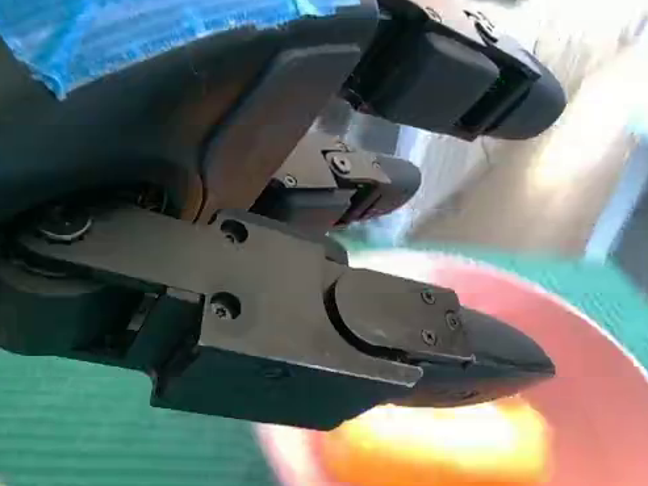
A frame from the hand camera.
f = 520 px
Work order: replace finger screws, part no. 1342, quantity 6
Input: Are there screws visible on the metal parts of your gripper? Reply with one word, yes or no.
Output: Yes
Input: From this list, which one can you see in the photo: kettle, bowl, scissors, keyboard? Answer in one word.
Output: Bowl
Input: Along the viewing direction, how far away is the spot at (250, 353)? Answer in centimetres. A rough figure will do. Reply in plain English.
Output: The distance between the lens and the spot at (250, 353) is 7 centimeters.
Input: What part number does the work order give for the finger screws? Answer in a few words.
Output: Part no. 1342
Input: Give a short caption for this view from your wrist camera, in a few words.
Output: Robot fingers over a pink bowl
